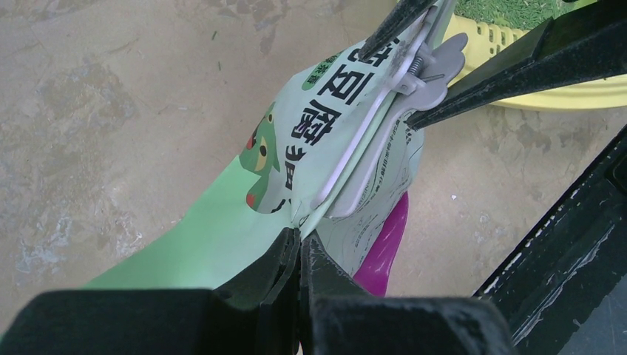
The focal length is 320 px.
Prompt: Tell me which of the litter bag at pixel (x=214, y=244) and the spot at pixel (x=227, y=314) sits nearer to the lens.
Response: the spot at pixel (x=227, y=314)

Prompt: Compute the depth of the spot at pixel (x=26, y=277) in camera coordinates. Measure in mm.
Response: 310 millimeters

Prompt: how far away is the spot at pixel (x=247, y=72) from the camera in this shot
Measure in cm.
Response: 34.9 centimeters

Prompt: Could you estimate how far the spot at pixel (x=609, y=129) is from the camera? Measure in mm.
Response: 400 millimeters

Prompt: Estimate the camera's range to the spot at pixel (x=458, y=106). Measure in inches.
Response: 4.9 inches

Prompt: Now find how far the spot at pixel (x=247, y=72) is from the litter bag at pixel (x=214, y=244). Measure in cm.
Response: 25.0 centimeters

